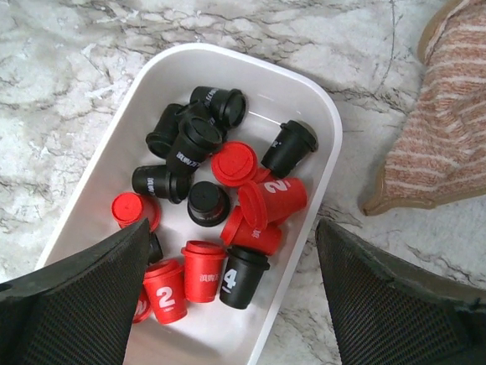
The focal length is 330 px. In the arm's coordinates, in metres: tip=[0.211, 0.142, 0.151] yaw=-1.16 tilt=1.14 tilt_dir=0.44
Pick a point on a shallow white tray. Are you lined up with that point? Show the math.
Shallow white tray: at (211, 349)
Spot straight below the gripper: (240, 250)
Offset right in the picture ~ -0.026 m
Offset up in the picture ~ -0.077 m
Picture right, in the arm's axes = (cos(yaw), sin(yaw)) = (cos(-1.16), sin(-1.16)) = (0.399, -0.917)
Picture up, in the arm's axes = (-sin(yaw), cos(yaw)) = (0.917, 0.399)
Move = offset right * picture right + offset up * picture up = -0.026 * (0.399, -0.917) + (-0.077) * (0.917, 0.399) = (-0.081, -0.007) m
Goal = tip + move = (0.211, 0.142) + (-0.081, -0.007) = (0.130, 0.135) m
Length of the move = sqrt((-0.081)**2 + (-0.007)**2) = 0.081 m
Lined up (within 0.02 m)? 0.081 >= 0.02, so no
